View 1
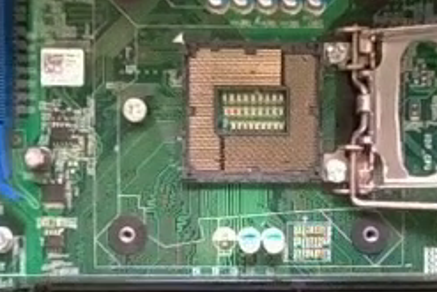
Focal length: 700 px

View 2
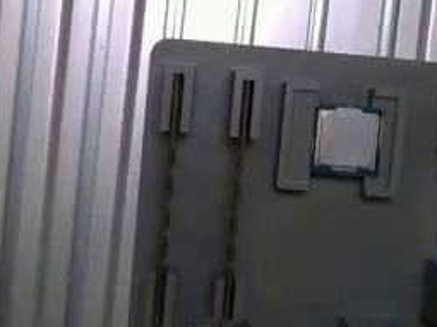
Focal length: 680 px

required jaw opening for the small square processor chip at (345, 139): 0.03 m
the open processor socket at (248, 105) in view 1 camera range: 0.21 m
